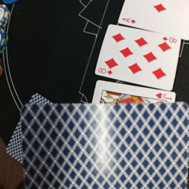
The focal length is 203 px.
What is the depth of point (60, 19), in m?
0.251
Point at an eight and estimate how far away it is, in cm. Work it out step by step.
Location: (138, 52)
Edge pixels: (101, 48), (177, 65)
Apparent size = sqrt((177 - 101)^2 + (65 - 48)^2) = 78 px
Physical size ≈ 8.5 cm
Distance from the camera = focal length * physical size / apparent size = 203 * 8.5 / 78 = 22.1 cm
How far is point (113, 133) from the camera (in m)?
0.063
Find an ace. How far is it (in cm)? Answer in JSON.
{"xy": [160, 12], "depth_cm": 22.7}
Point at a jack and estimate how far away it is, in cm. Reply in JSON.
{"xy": [131, 97], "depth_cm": 20.6}
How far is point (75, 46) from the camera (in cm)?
23.6
